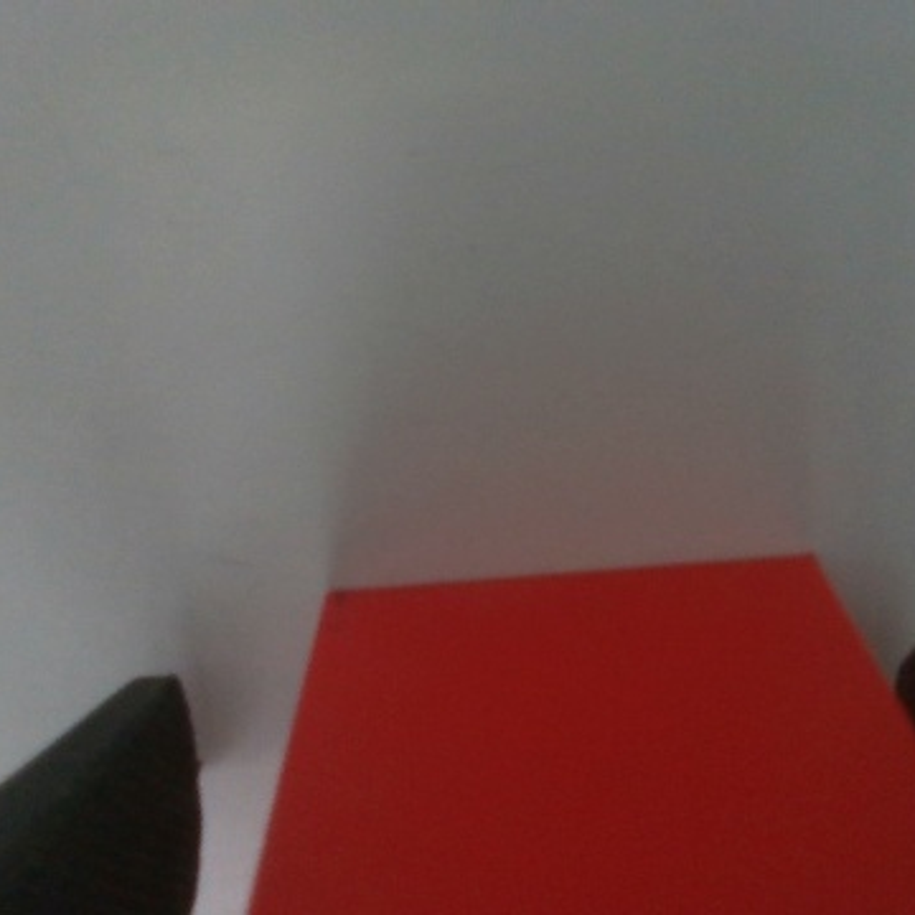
What's the horizontal offset of the red cube at pixel (611,748) from the tool tip in this view? Close to 0.2 centimetres right.
Depth estimate for the red cube at pixel (611,748), please. The depth is 9.1 centimetres.
